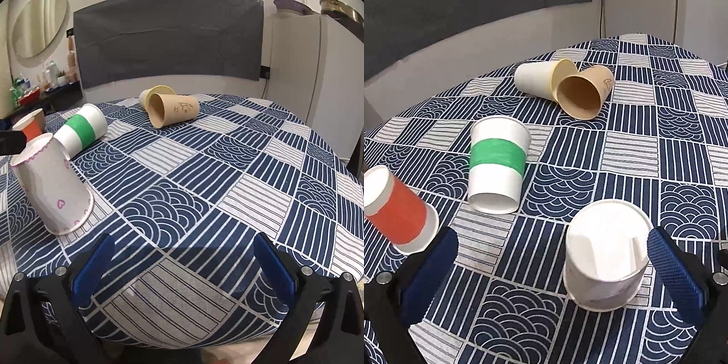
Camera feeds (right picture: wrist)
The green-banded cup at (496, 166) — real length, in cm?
10.8
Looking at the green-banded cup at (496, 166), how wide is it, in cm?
6.0
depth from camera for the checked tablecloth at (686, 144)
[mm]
287
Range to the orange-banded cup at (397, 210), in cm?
19.2
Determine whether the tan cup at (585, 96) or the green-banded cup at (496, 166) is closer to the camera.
green-banded cup
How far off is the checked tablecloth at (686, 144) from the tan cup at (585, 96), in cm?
16.5
